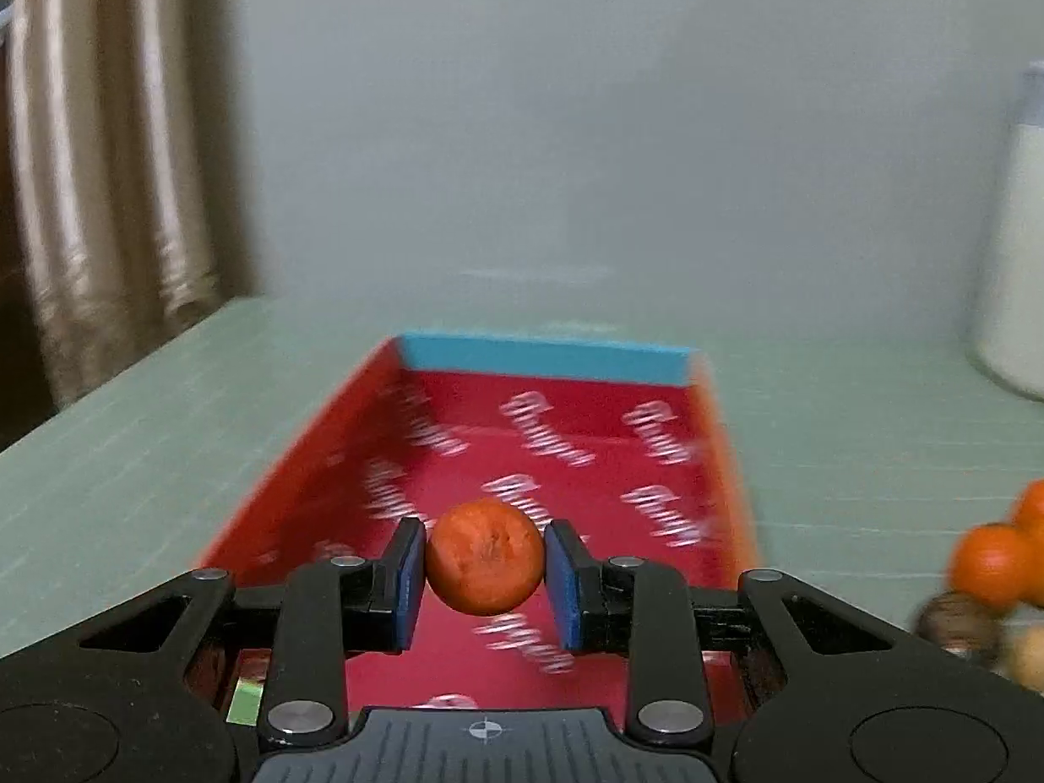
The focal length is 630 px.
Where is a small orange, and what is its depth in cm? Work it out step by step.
Position in the image: (485, 557)
Opposite edges: (485, 498), (485, 617)
Span in the image = 617 - 498 = 119 px
Physical span: about 2.6 cm
Depth = focal length * physical span / span in the image = 630 * 2.6 / 119 = 13.8 cm
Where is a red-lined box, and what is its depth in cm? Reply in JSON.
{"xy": [572, 442], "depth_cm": 34.2}
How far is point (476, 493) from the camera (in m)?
0.30
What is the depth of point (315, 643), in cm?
7.5
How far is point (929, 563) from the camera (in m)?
0.23
